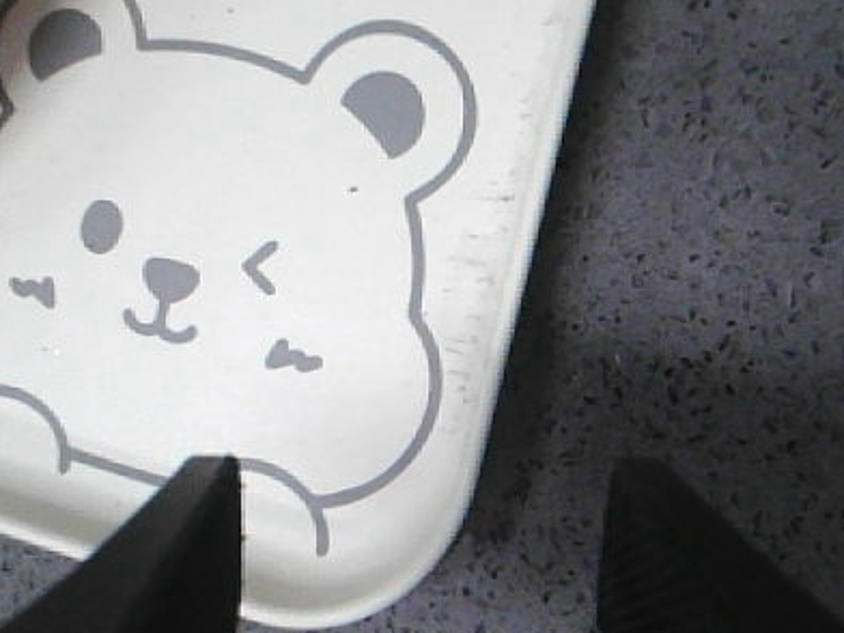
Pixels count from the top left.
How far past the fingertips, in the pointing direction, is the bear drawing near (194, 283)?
Counting only the direction the gripper points, the bear drawing near (194, 283) is ahead of the jaw tips by 3.4 inches.
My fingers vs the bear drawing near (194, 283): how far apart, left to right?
The left/right displacement of the bear drawing near (194, 283) relative to the tool tip is 1.7 inches left.
